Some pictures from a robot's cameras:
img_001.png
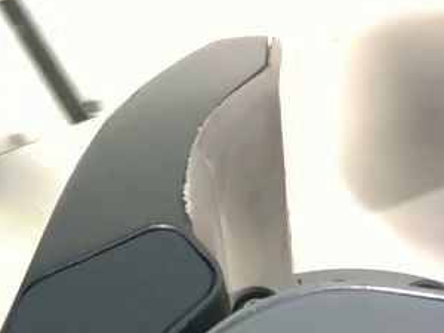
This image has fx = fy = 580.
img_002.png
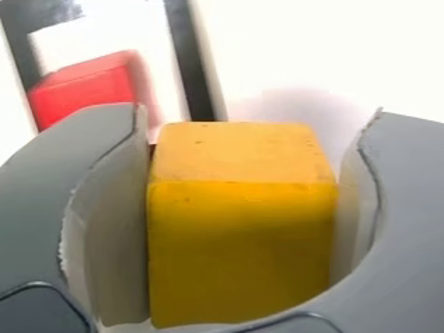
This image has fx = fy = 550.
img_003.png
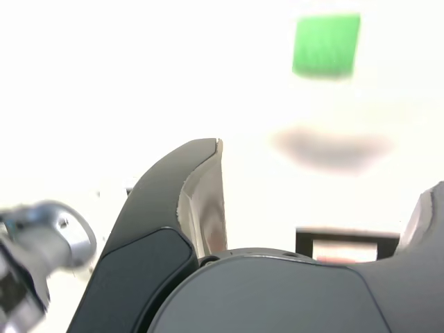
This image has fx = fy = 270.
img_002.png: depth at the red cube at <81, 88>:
9.0 inches
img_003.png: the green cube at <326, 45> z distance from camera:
8.4 inches
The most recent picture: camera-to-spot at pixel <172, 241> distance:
2.7 inches
